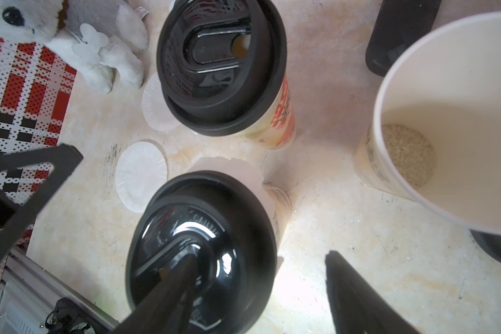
The camera is separated from the black lid at (x=205, y=217) by four inches.
Pointing the fingers straight at the black lid at (x=205, y=217) calls for a shift of one inch to the left and one inch up.
Using the gripper's own axes, the move from the fingertips to the plush dog is eleven inches to the left, five inches up and ten inches forward.
Straight-line range from the fingertips to the uncovered cup at (x=454, y=91): six inches.
